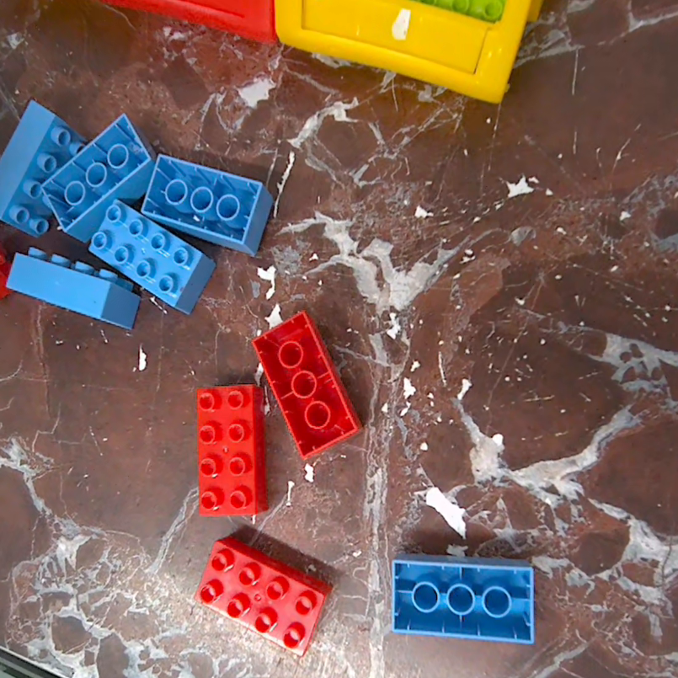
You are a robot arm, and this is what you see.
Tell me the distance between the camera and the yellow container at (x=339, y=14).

~10.8 inches

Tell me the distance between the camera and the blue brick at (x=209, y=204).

~12.5 inches

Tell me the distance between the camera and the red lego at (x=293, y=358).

~11.8 inches

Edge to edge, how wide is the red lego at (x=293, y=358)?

~1.3 inches

